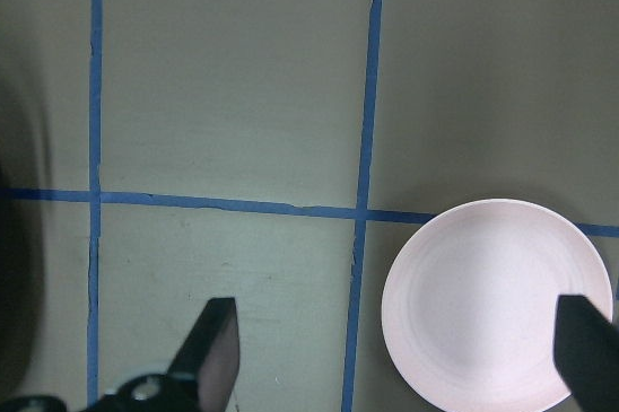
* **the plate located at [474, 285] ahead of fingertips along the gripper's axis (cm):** 30.2
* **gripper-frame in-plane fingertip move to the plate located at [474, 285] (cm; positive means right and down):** [8.8, 11.8]
